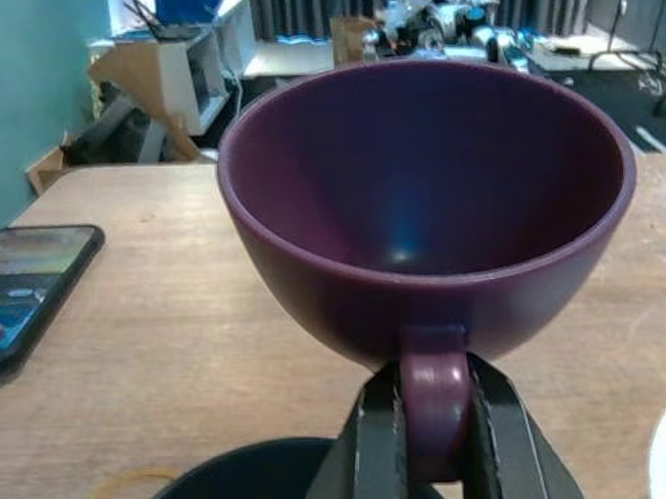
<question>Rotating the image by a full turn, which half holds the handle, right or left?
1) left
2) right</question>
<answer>2</answer>
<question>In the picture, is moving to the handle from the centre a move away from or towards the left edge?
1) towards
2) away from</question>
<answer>2</answer>
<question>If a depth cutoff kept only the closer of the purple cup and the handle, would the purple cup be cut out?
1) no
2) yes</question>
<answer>2</answer>
